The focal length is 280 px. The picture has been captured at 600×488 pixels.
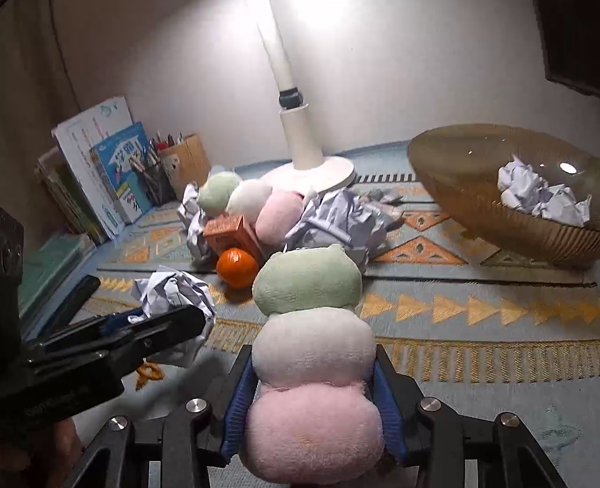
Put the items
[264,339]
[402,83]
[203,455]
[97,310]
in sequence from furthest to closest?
[402,83]
[97,310]
[264,339]
[203,455]

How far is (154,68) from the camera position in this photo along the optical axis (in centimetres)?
45.5

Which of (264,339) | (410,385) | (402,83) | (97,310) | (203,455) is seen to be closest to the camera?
(203,455)

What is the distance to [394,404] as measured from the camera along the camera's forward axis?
0.071 meters

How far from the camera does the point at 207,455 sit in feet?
0.182

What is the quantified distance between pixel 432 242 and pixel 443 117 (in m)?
0.258

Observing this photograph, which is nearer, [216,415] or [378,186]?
[216,415]

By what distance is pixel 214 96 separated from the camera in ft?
1.533

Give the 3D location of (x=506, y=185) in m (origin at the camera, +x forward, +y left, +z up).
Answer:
(0.237, -0.224, 0.074)

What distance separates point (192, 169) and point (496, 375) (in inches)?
21.38

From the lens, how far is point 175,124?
53.1 cm

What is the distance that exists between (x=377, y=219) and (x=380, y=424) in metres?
0.175

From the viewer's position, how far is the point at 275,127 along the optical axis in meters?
0.473

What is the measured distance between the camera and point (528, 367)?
4.44 inches

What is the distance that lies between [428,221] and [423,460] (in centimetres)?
24.4

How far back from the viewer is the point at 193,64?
0.432m

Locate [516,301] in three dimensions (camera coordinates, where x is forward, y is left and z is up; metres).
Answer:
(0.155, -0.160, -0.036)

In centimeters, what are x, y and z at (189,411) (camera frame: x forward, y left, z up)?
(6.7, 3.4, -4.9)

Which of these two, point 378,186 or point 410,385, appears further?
point 378,186

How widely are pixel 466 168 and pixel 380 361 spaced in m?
0.306

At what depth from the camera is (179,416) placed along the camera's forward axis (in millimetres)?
64

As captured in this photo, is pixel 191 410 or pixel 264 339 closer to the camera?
pixel 191 410

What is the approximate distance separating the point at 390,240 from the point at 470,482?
21.1 cm
